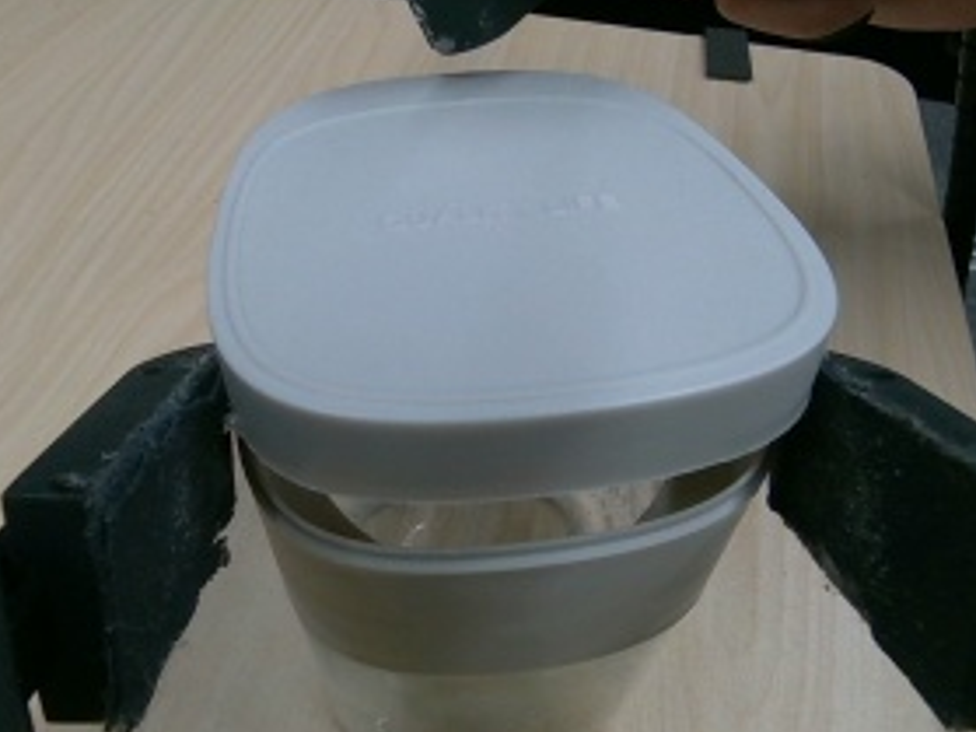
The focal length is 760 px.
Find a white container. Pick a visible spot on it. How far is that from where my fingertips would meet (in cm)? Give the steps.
Where the fingertips would meet: pixel (502, 393), depth ≈ 11.4 cm
White container: pixel (522, 288), depth ≈ 8.0 cm
Forward = object depth - fingertip depth = 8.0 - 11.4 = -3.4 cm
Right of the fingertips ≈ -0.1 cm
Down from the fingertips ≈ -1.3 cm
Distance = √(forward² + right² + down²) = √((-3.4)² + (-0.1)² + (-1.3)²) = 3.6 cm
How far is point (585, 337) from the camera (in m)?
0.076
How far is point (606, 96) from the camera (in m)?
0.114
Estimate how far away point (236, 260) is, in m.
0.085
